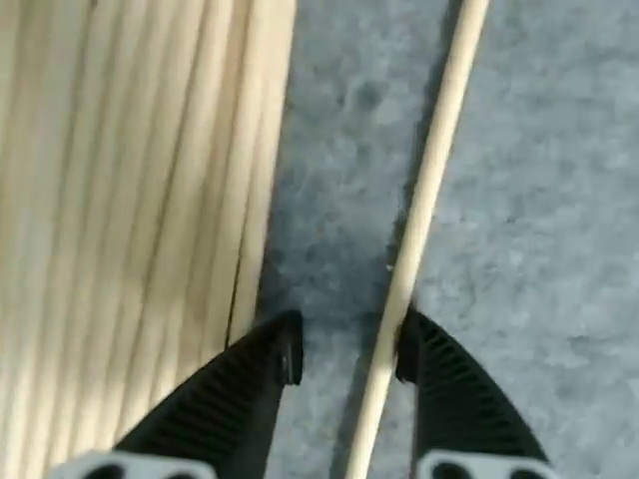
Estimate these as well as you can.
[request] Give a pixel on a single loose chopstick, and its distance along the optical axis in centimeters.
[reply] (424, 200), 11.2 centimeters
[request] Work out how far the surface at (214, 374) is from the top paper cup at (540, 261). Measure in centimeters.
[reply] not in frame
